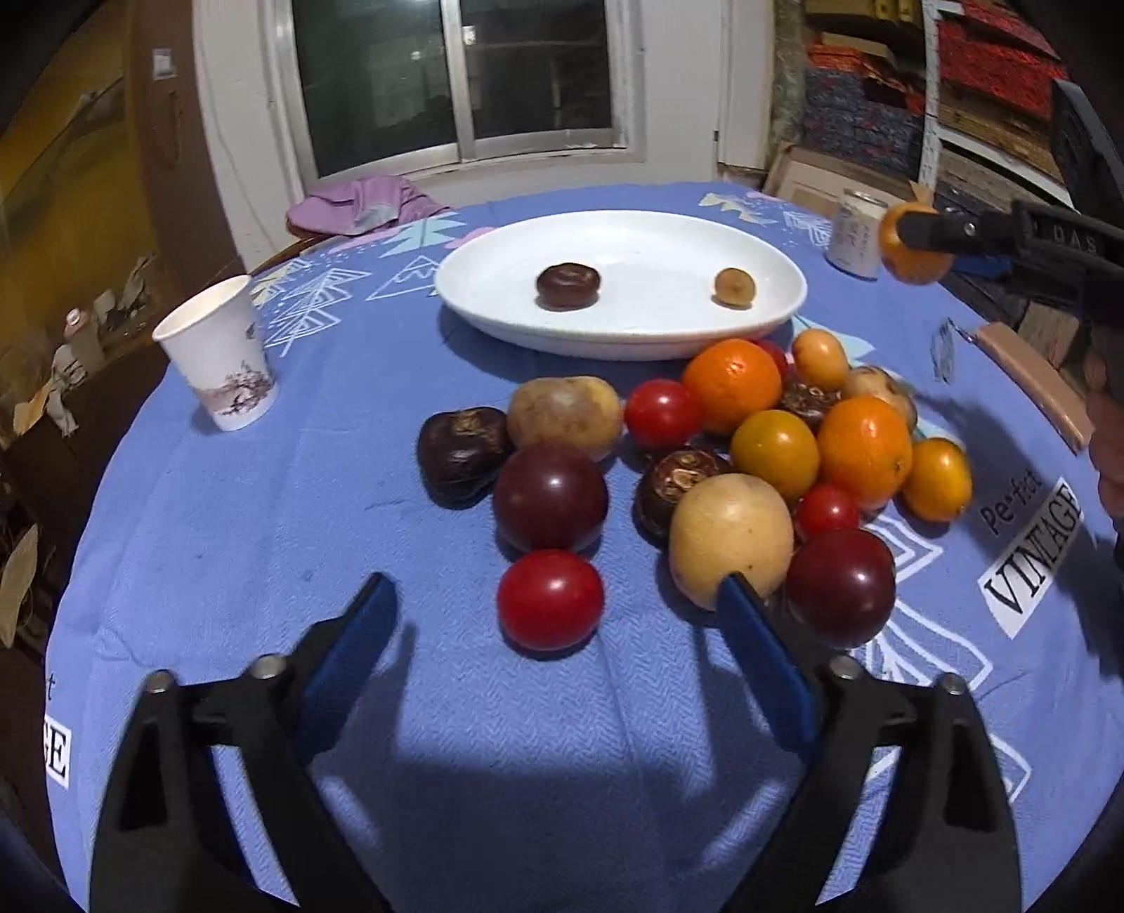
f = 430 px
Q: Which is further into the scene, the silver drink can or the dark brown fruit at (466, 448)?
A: The silver drink can is the farther one.
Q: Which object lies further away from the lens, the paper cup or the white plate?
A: I think the white plate.
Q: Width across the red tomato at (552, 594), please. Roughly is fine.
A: Close to 3 cm.
